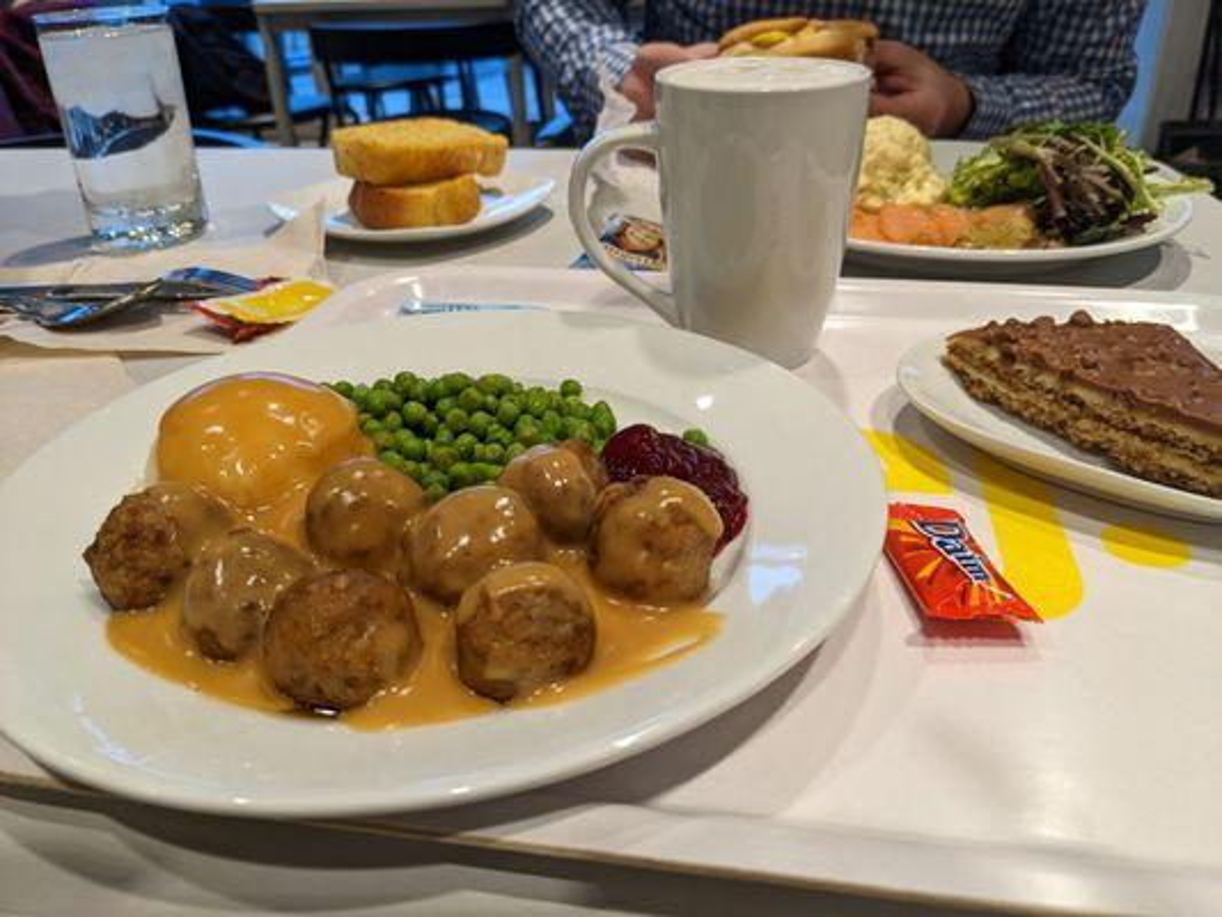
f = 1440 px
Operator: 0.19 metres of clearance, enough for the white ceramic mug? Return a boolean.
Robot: True
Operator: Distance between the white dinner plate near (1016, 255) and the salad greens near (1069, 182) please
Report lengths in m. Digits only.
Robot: 0.109
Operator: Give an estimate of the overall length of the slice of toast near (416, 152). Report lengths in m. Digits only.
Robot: 0.100
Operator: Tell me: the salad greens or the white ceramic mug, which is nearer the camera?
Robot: white ceramic mug
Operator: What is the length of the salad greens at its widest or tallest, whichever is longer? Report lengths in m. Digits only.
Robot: 0.146
